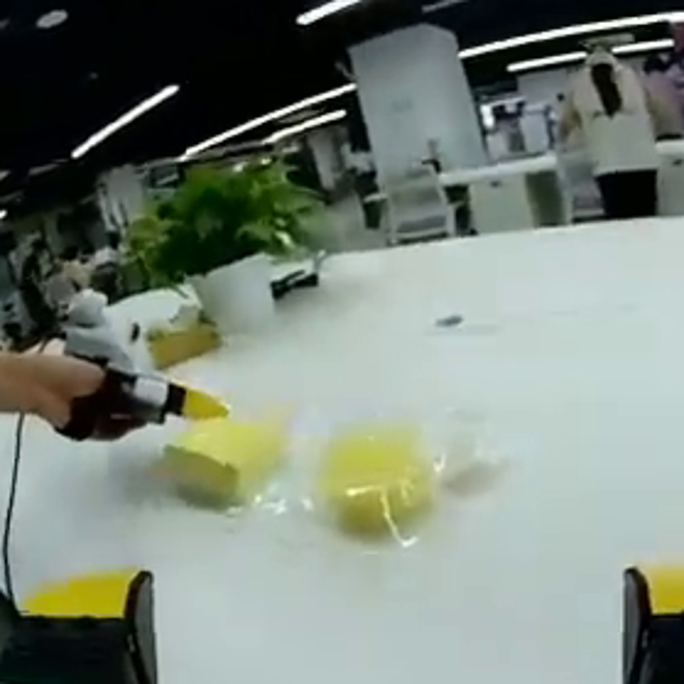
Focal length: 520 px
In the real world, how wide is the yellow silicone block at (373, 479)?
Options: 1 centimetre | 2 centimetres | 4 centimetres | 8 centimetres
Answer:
8 centimetres
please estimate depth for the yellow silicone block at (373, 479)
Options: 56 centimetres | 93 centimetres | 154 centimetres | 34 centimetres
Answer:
34 centimetres
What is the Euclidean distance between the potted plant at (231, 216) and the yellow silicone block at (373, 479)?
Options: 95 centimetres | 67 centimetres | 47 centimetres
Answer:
67 centimetres
